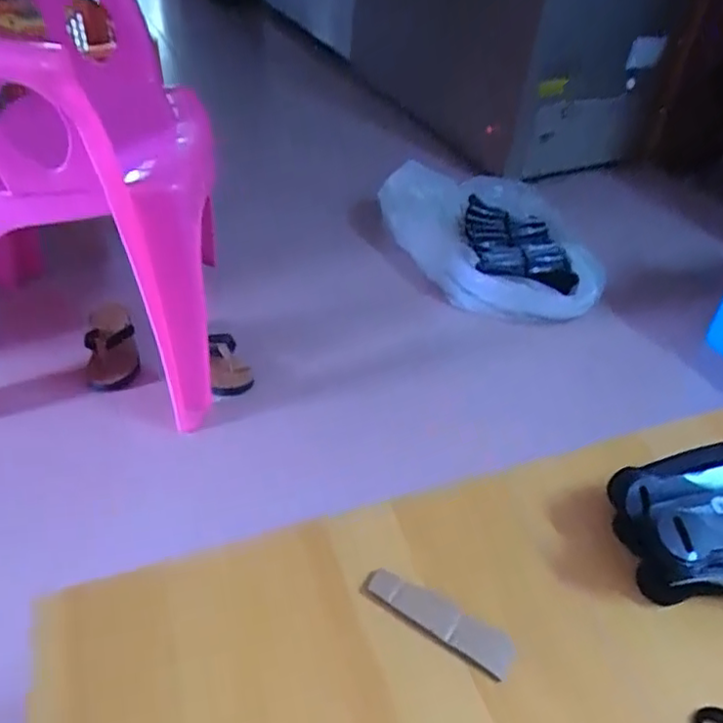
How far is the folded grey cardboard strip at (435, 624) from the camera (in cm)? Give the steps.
Edges: (373, 570), (512, 664)
True size ~ 9.3 cm
Apparent size = sqrt((512 - 373)**2 + (664 - 570)**2) = 168 px
Focal length ~ 630 px
Distance = focal length * true size / apparent size = 630 * 9.3 / 168 = 34.9 cm
